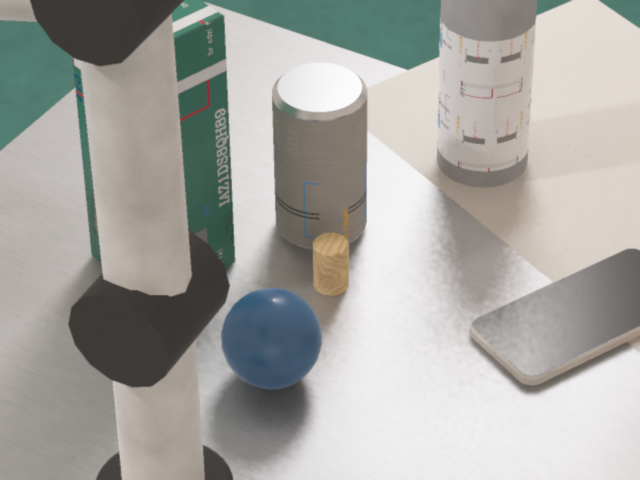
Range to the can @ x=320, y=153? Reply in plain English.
It's roughly 1.56 m from the lens.
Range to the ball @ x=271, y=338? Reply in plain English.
It's roughly 1.46 m from the lens.
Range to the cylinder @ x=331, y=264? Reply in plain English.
It's roughly 1.56 m from the lens.
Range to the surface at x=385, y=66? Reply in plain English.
It's roughly 1.79 m from the lens.
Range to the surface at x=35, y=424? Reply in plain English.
It's roughly 1.48 m from the lens.
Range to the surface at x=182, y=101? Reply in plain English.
It's roughly 1.49 m from the lens.
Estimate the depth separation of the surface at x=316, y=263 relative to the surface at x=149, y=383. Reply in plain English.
My estimate is 0.28 m.
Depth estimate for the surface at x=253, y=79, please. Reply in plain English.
It's roughly 1.78 m from the lens.
